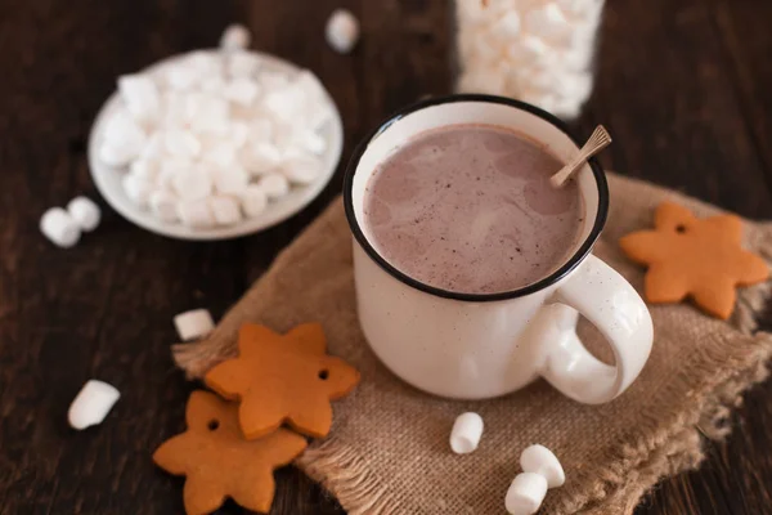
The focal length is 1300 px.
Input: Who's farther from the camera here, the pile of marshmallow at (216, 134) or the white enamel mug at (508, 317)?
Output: the pile of marshmallow
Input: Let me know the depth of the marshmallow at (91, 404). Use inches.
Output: roughly 20.9 in
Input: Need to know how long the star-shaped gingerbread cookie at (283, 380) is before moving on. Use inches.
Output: roughly 2.4 in
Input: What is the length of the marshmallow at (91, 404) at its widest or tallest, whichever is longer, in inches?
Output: roughly 0.9 in
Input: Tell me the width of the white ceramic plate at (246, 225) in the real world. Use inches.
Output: roughly 4.3 in
